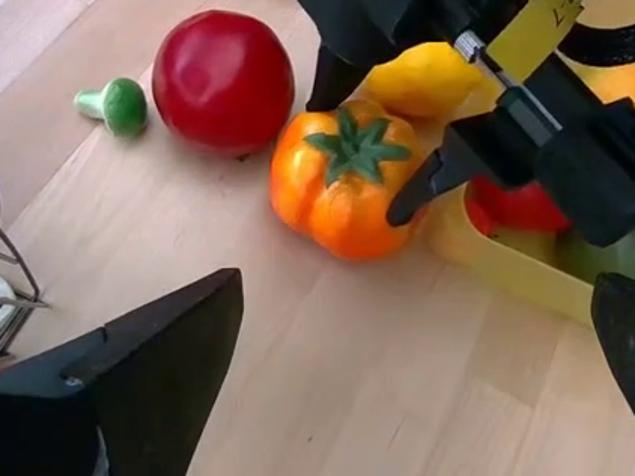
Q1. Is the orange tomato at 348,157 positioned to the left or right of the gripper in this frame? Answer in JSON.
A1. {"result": "left"}

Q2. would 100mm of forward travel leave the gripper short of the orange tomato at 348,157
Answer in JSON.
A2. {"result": true}

